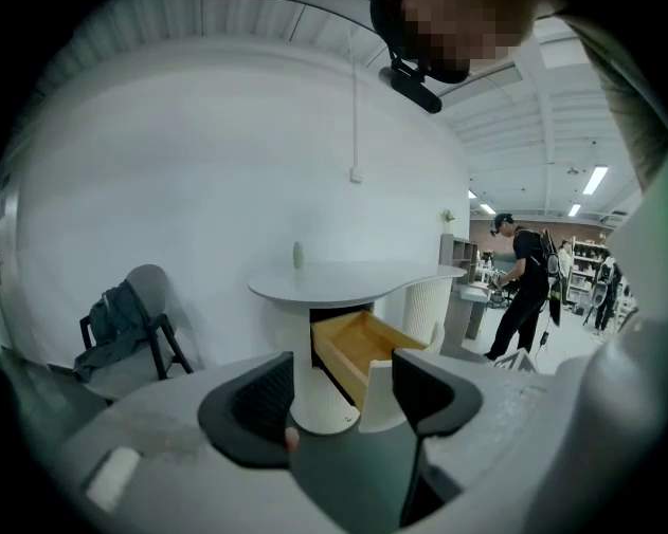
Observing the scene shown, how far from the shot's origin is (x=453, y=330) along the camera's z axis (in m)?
1.316

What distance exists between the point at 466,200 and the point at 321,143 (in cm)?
205.6

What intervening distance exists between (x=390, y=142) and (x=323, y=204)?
827 millimetres

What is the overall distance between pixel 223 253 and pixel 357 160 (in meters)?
0.994

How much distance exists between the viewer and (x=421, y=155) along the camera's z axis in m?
1.210

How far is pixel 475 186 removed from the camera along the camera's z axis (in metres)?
2.901

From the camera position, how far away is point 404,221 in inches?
47.27

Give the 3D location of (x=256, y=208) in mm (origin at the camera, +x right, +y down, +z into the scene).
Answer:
(-402, -303, 753)

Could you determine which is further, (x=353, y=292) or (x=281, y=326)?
(x=281, y=326)

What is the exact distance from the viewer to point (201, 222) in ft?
2.111

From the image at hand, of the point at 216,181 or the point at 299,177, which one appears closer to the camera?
the point at 216,181

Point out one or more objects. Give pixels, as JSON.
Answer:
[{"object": "dressing table", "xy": [344, 278]}]

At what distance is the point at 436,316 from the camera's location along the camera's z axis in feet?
2.809

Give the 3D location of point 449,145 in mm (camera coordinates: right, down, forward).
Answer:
(1432, -1532, 1422)

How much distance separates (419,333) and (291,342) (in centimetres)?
82.8

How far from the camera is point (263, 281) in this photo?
0.476m

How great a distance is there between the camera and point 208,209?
0.648 meters

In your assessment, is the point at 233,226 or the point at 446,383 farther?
the point at 233,226
